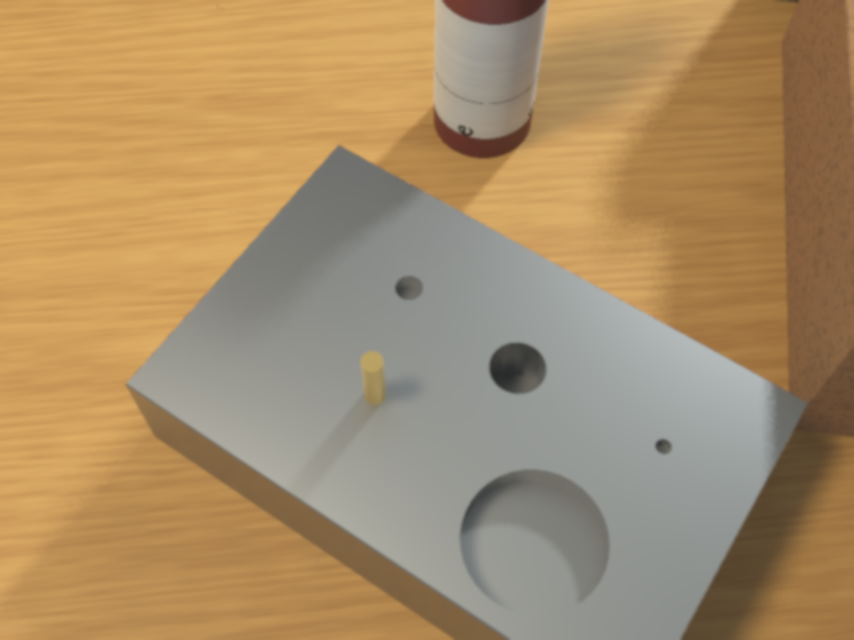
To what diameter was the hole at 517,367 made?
2.1 centimetres
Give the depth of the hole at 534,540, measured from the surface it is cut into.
1.1 centimetres
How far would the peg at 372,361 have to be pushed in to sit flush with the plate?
2.7 centimetres
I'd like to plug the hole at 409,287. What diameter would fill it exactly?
1.1 centimetres
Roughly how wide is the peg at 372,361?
0.8 centimetres
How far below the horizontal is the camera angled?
61°
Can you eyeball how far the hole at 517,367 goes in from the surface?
2.7 centimetres
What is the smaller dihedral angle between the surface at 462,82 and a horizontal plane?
90°
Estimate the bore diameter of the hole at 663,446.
0.6 centimetres
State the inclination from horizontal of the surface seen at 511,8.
90°
